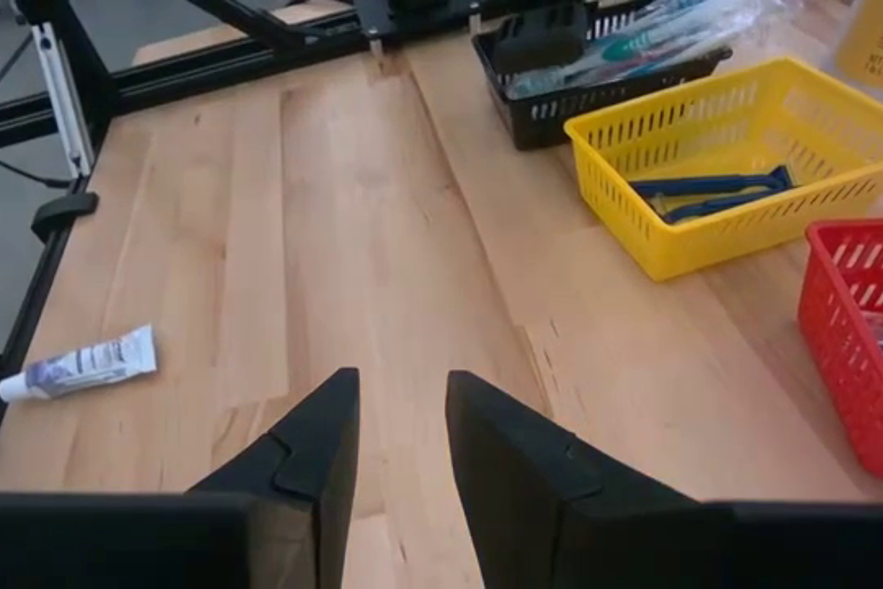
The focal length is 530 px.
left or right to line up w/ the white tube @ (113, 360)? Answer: Left.
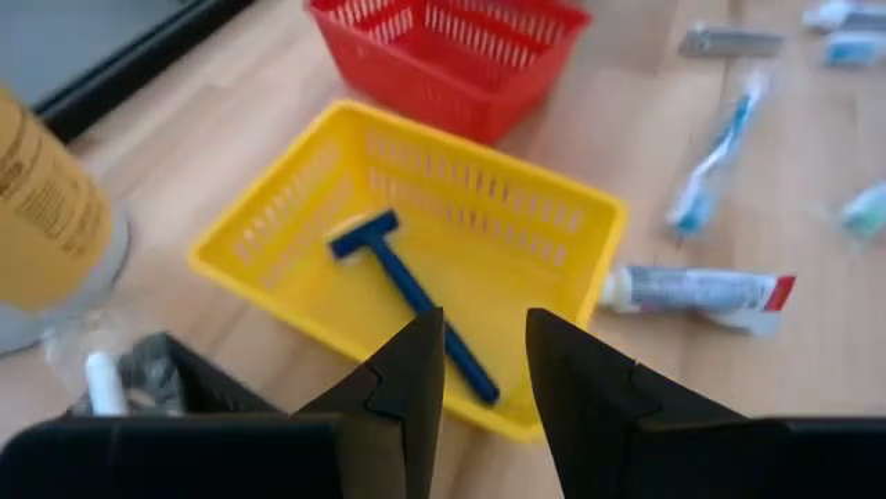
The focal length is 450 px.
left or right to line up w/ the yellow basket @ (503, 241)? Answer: Right.
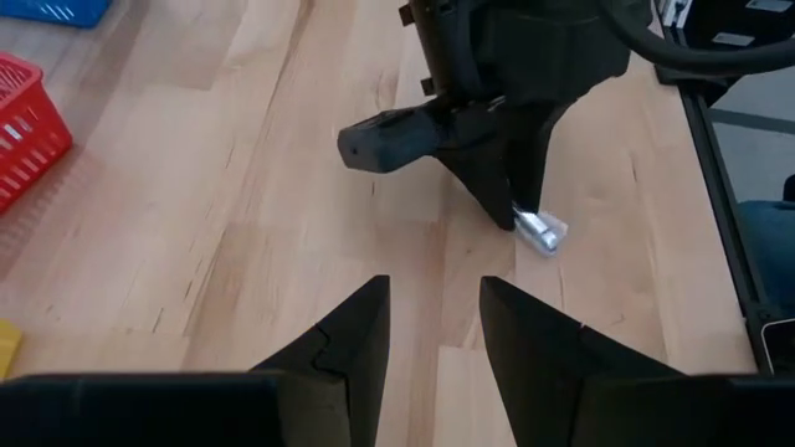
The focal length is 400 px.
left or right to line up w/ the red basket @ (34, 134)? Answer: Left.
